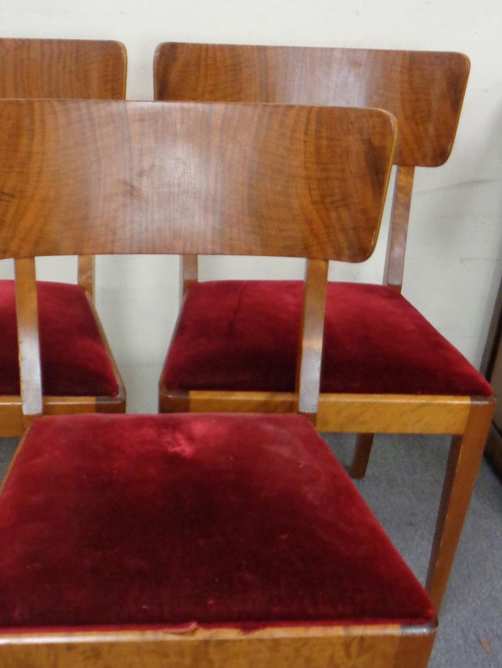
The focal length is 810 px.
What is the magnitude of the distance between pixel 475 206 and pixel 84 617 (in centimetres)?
133

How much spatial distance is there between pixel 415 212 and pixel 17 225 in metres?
1.01

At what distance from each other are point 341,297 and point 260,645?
29.5 inches

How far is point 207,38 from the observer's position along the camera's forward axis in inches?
61.2

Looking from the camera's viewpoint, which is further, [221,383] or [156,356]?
[156,356]

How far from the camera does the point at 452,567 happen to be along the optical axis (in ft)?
4.69

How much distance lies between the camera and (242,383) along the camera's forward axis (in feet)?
3.75

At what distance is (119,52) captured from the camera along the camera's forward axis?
1323mm

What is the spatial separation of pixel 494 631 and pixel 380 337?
542 mm

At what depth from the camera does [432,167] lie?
151 centimetres

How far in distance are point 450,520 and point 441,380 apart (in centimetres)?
23

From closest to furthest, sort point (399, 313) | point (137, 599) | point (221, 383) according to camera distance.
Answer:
point (137, 599), point (221, 383), point (399, 313)

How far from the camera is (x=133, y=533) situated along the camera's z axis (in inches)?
31.7

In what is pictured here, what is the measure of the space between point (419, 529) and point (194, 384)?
683 mm

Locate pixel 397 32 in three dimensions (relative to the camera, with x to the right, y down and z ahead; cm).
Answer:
(27, -57, 161)

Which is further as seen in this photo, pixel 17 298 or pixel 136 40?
pixel 136 40

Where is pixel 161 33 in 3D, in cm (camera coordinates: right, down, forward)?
(-17, -56, 153)

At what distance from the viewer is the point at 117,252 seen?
1044 mm

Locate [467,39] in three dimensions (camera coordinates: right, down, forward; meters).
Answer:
(0.41, -0.56, 1.64)

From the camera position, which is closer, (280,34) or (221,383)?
(221,383)

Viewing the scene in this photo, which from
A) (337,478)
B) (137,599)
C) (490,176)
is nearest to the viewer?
(137,599)

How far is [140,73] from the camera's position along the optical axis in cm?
155

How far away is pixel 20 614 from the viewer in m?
0.72
